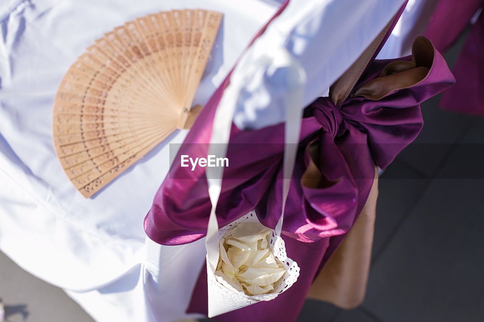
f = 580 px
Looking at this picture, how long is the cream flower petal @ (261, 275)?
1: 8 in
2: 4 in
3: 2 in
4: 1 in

3

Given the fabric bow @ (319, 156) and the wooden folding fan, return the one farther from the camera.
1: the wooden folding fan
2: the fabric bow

1

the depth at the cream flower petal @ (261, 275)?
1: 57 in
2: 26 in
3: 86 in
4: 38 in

2

